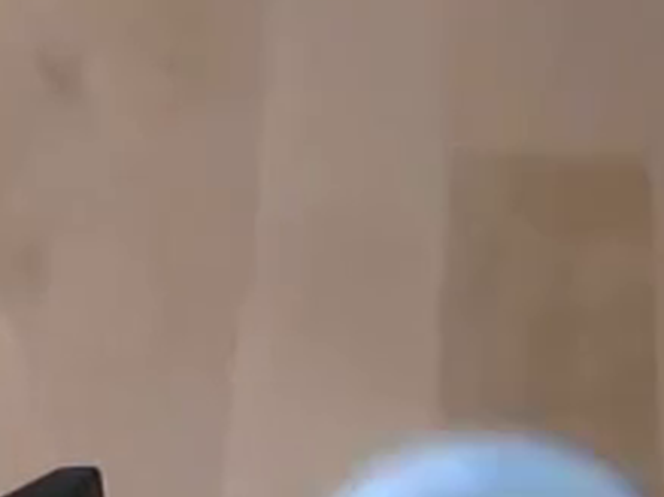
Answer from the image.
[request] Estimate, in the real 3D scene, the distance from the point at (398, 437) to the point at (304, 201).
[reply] 0.062 m
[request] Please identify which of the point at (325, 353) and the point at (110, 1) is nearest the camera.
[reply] the point at (325, 353)
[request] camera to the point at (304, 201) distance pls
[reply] 0.238 m
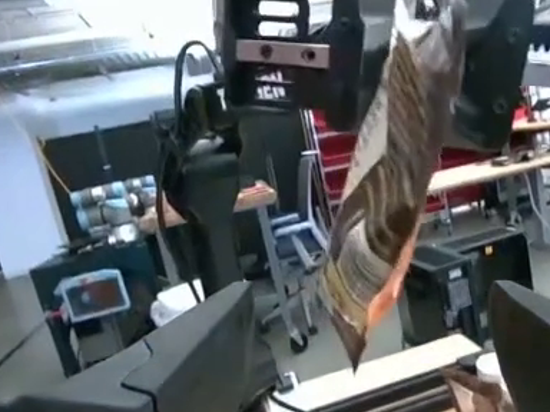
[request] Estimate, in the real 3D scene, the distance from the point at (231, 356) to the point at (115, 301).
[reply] 2.539 m
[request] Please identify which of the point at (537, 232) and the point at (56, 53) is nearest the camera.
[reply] the point at (537, 232)
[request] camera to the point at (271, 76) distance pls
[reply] 0.219 m
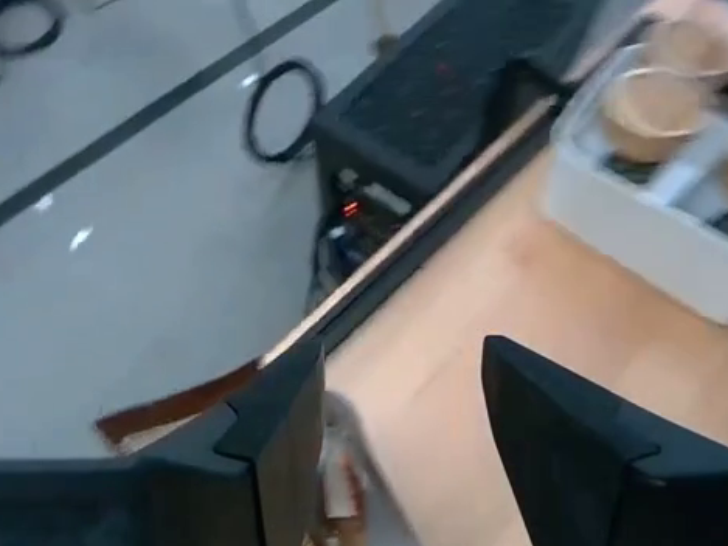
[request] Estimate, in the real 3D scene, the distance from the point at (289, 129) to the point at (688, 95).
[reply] 1.282 m
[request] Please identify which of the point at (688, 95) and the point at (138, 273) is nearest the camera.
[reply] the point at (688, 95)
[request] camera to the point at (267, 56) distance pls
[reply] 1.669 m
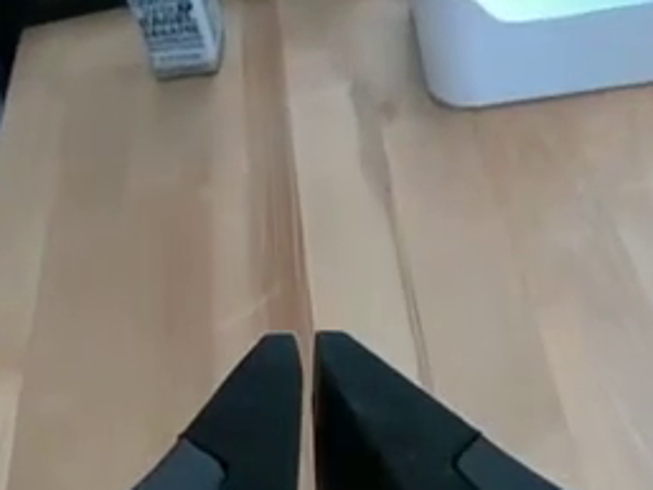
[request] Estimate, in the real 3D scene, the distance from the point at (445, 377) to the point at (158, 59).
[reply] 0.259 m
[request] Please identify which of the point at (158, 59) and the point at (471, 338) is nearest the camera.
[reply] the point at (471, 338)
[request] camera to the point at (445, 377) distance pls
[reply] 0.353 m
